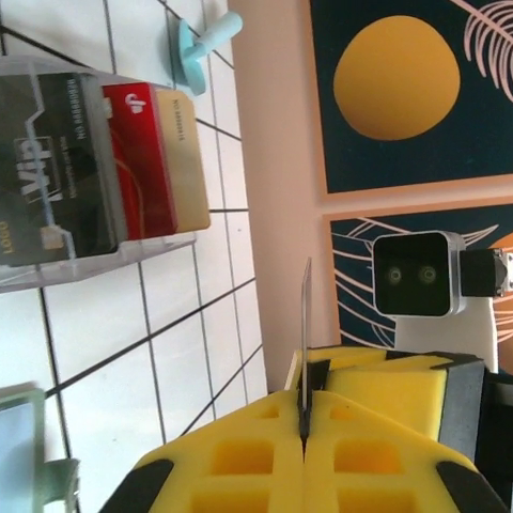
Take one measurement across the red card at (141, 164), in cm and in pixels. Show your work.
Real span ≈ 8.6 cm
Opposite edges: (127, 83), (154, 237)
Apparent span = √((154 - 127)² + (237 - 83)²) = 156 px
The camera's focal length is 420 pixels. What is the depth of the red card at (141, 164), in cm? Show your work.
Distance from the camera = focal length · real span / apparent span = 420 · 8.6 / 156 = 23.2 cm
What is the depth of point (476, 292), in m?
0.201
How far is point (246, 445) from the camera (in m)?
0.071
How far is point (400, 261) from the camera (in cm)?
21.6
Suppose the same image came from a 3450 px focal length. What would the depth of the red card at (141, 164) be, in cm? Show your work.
Distance from the camera = focal length · real span / apparent span = 3450 · 8.6 / 156 = 190.2 cm
